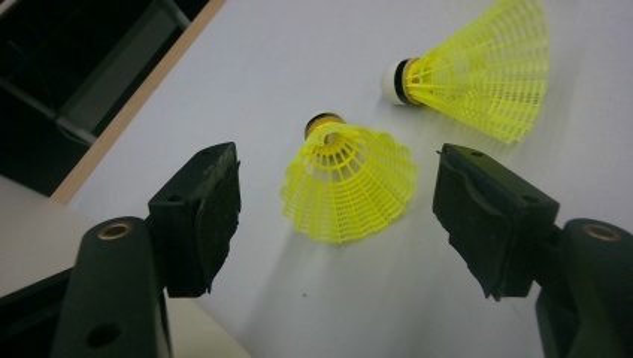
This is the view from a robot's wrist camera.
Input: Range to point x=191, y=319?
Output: About 17.4 cm.
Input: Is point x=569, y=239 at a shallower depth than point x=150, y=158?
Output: Yep.
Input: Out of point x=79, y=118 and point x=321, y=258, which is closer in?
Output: Point x=321, y=258.
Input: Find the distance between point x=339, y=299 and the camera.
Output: About 15.9 cm.
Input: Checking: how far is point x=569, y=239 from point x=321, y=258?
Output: About 12.1 cm.
